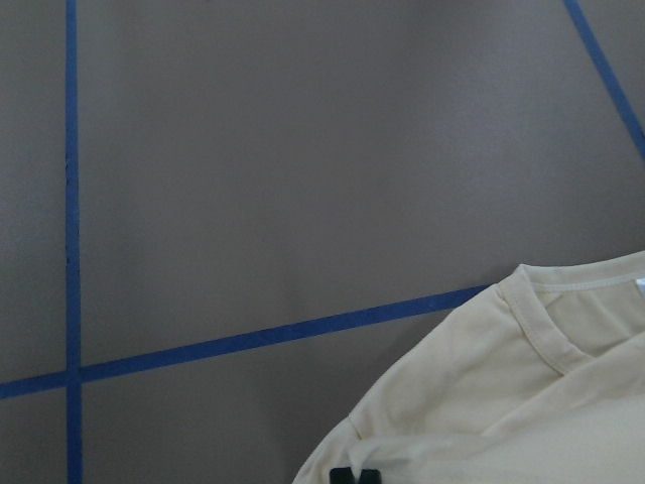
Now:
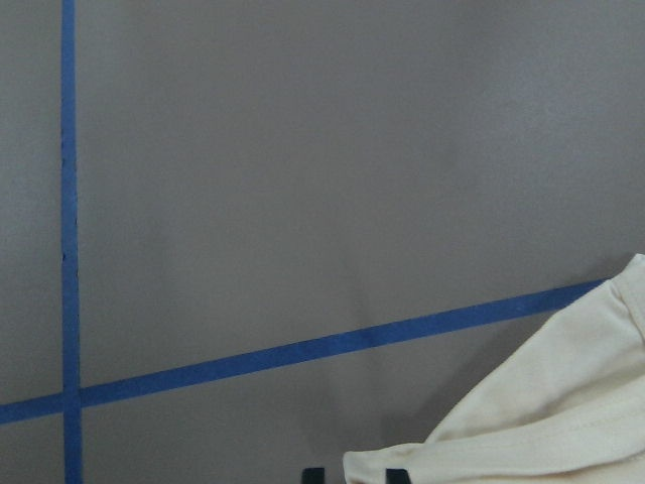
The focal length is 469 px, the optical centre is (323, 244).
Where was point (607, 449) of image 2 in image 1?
[489, 413]
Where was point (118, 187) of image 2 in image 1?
[113, 203]
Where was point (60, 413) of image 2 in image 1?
[64, 388]
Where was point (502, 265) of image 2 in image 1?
[419, 272]
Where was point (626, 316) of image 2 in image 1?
[508, 311]
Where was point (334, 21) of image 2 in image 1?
[295, 69]
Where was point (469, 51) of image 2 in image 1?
[402, 98]
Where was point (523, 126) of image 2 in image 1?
[441, 161]
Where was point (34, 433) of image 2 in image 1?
[42, 403]
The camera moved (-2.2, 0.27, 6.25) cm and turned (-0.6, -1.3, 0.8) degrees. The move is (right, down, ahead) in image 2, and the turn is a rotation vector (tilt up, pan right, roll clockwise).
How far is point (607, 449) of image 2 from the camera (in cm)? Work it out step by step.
In image 1: (489, 413)
Lens distortion: small
With the camera's turn undone = (489, 413) rotated by (0.6, 1.3, -0.8) degrees = (503, 406)
Shift in x = 503 - 607 = -104 px
Pixels from centre = 503 - 323 = 180 px
Depth = (focal length × move right - pixels from centre × move ahead) / shift = (469 × (-2.2) - 180 × 6.25) / (-104) = (-1031.8 - 1125) / (-104) = -2156.8 / (-104) = 20.7 cm
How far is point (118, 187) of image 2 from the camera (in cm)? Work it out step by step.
In image 1: (113, 203)
Lens distortion: small
With the camera's turn undone = (113, 203) rotated by (0.6, 1.3, -0.8) degrees = (125, 201)
Shift in y = 201 - 187 = 14 px
Pixels from centre = 201 - 244 = -43 px
Depth = (focal length × move down - pixels from centre × move ahead) / shift = (469 × 0.27 - (-43) × 6.25) / 14 = (126.63 - (-268.75)) / 14 = 395.38 / 14 = 28.2 cm
